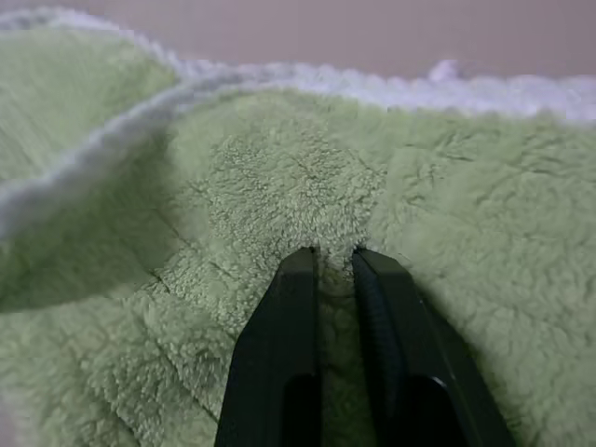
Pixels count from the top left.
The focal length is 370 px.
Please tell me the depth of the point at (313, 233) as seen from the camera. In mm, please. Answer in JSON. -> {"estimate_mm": 96}
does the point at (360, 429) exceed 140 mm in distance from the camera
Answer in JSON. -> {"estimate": false}
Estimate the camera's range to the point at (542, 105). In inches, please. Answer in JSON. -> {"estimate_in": 3.3}
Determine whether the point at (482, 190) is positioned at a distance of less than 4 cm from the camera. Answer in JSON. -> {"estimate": false}
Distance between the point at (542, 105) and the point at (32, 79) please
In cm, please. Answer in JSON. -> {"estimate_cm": 15.2}
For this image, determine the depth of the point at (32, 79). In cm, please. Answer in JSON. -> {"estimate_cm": 12.3}
